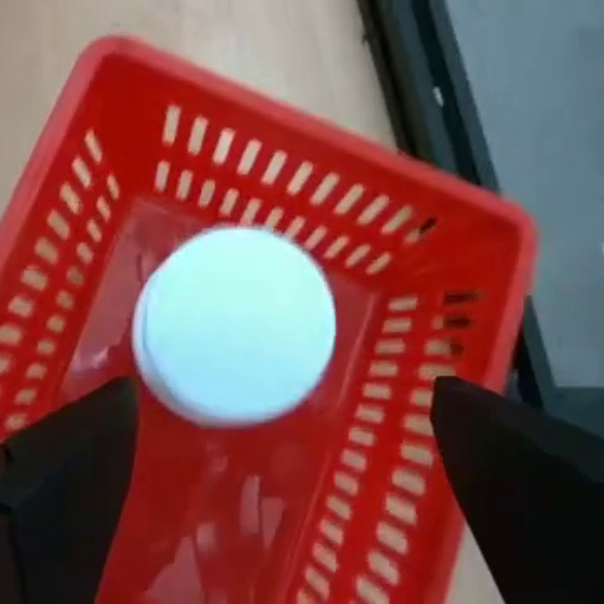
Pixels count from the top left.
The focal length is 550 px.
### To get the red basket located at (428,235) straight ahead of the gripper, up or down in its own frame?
Move the gripper up.

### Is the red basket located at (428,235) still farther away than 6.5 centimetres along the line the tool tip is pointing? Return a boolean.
false

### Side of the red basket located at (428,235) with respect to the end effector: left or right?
For the red basket located at (428,235), it's right.

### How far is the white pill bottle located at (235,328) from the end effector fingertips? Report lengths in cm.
Distance is 2.3 centimetres.

